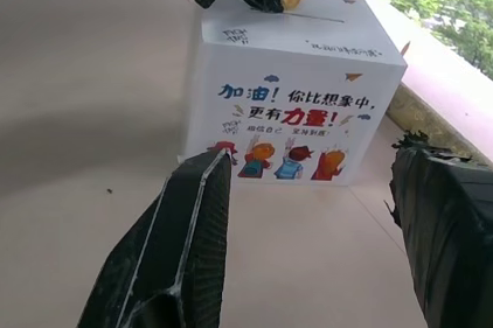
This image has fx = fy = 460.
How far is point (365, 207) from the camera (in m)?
0.446
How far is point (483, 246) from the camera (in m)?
0.065
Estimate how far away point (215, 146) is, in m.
0.408
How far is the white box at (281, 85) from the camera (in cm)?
39.3
